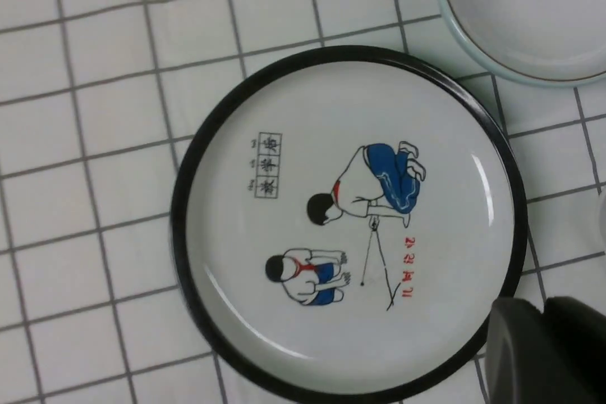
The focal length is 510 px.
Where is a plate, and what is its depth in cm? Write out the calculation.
Pixel: (348, 209)
Edge pixels: (172, 229), (526, 220)
Apparent size = √((526 − 172)² + (229 − 220)²) = 354 px
Real size ≈ 18.5 cm
Distance = focal length × real size / apparent size = 510 × 18.5 / 354 = 26.7 cm
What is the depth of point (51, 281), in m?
0.273
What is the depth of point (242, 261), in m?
0.274
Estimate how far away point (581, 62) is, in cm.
29.8
